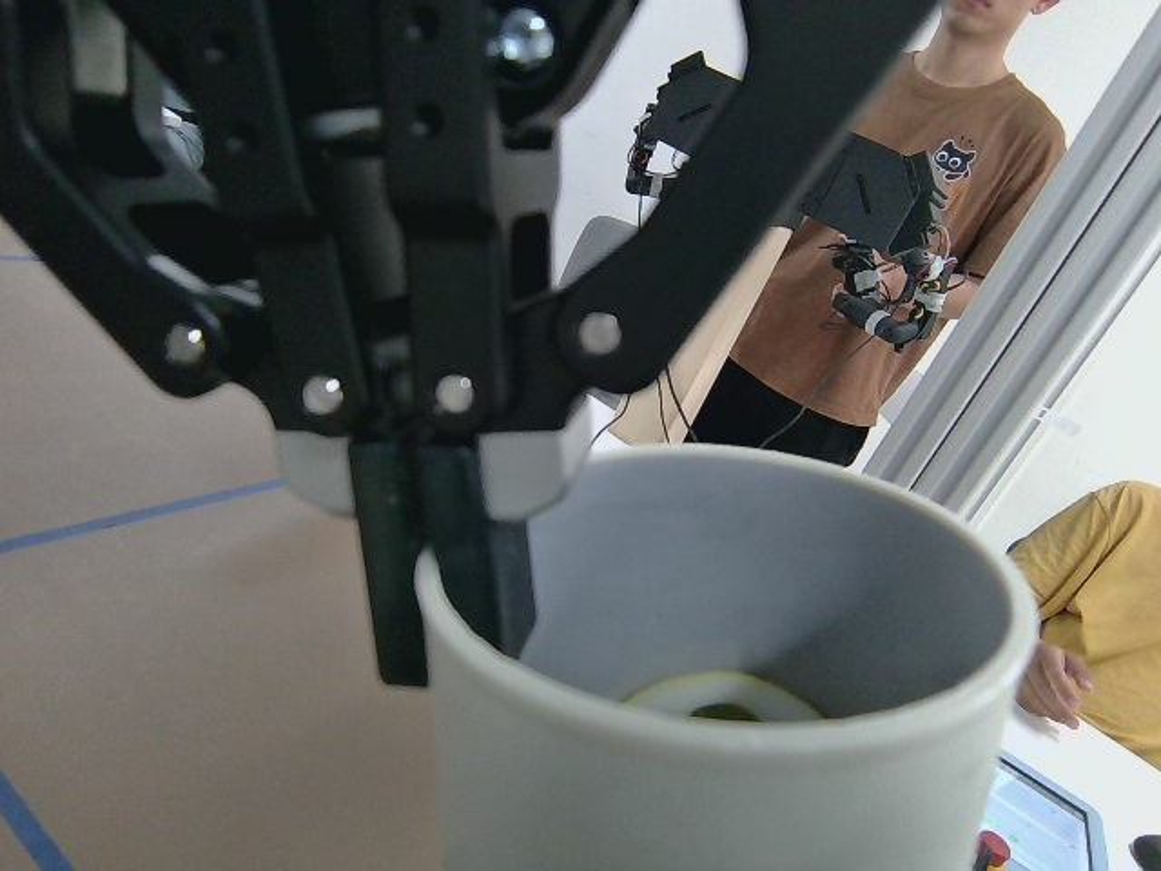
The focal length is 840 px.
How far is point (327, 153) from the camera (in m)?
0.10
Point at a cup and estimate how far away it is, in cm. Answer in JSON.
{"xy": [804, 579], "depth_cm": 15.9}
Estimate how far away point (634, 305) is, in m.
0.10
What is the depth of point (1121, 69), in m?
0.44
